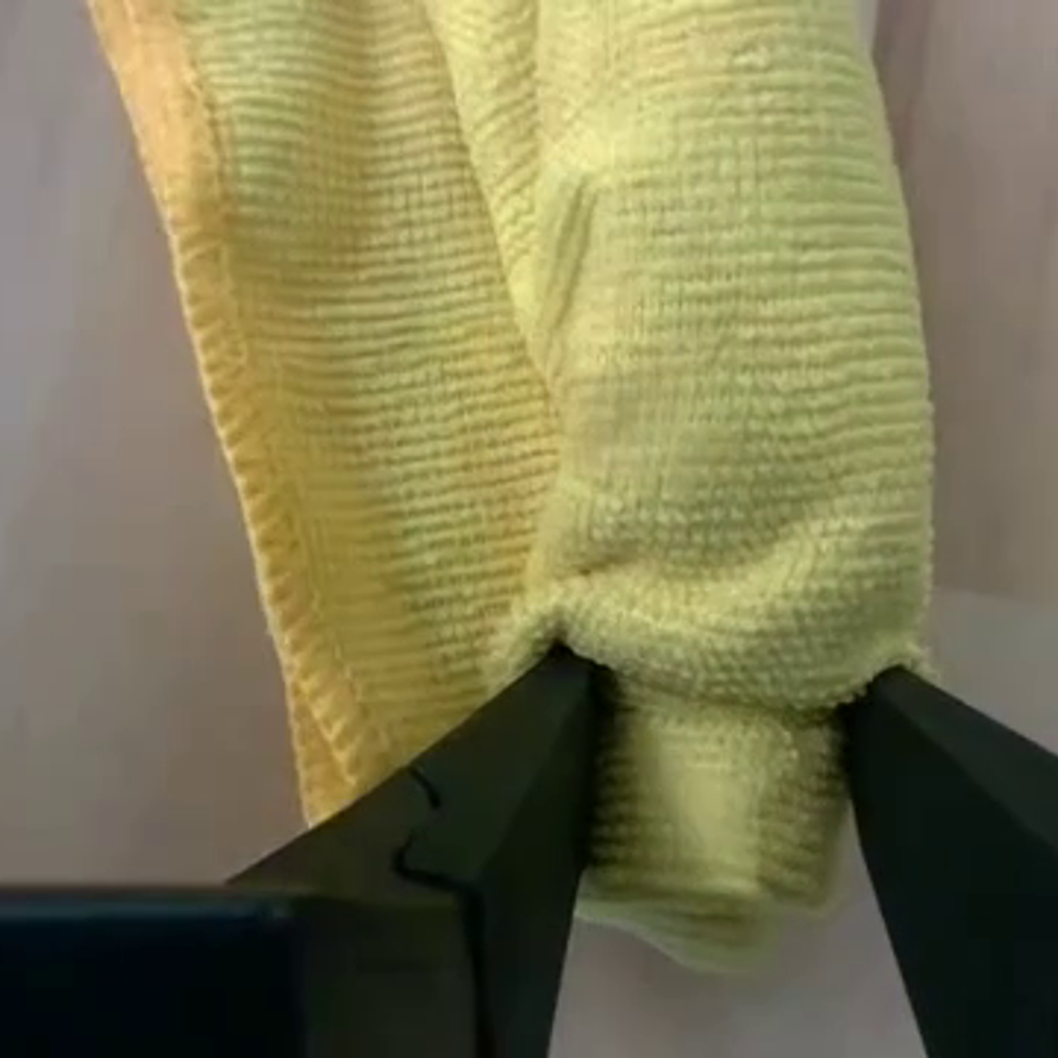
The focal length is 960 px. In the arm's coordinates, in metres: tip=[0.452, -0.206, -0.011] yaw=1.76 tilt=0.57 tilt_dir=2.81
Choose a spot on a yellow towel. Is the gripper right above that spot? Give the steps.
Yellow towel: at (697, 442)
Going straight down, the gripper lands at: (733, 703)
Offset right in the image ≈ -0.011 m
Offset up in the image ≈ 0.026 m
Image right, in the arm's axes = (cos(yaw), sin(yaw)) = (cos(1.76), sin(1.76)) = (-0.188, 0.982)
Image up, in the arm's axes = (-sin(yaw), cos(yaw)) = (-0.982, -0.188)
Move = offset right * image right + offset up * image up = -0.011 * (-0.188, 0.982) + 0.026 * (-0.982, -0.188) = (-0.023, -0.016) m
Goal = tip + move = (0.452, -0.206) + (-0.023, -0.016) = (0.429, -0.222) m
Distance to move = sqrt((-0.023)^2 + (-0.016)^2) = 0.028 m
Lined up (within 0.02 m)? 0.028 >= 0.02, so no
